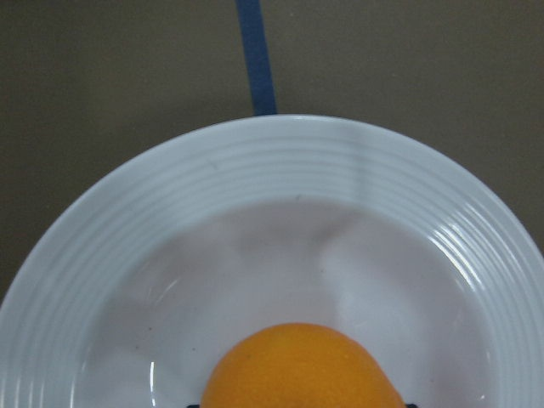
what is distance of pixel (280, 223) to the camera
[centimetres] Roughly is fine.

15 cm.

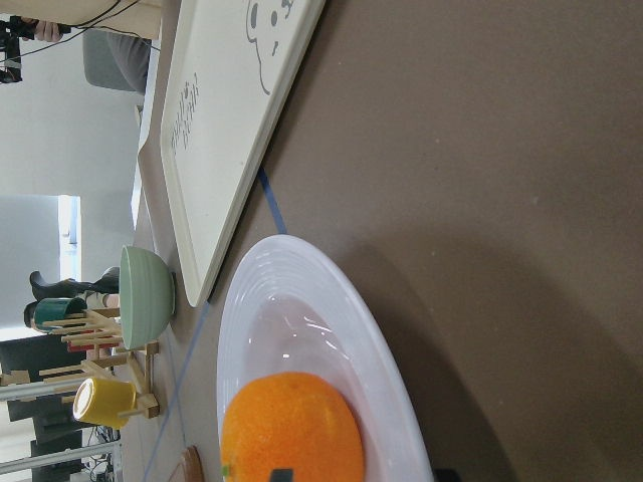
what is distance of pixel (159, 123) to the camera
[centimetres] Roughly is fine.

67 cm.

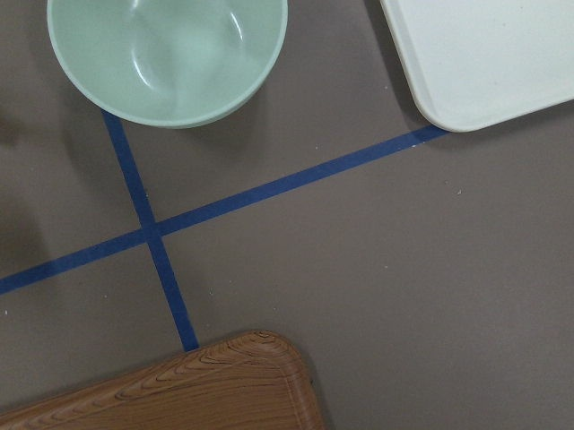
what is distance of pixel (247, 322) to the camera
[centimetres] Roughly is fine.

28 cm.

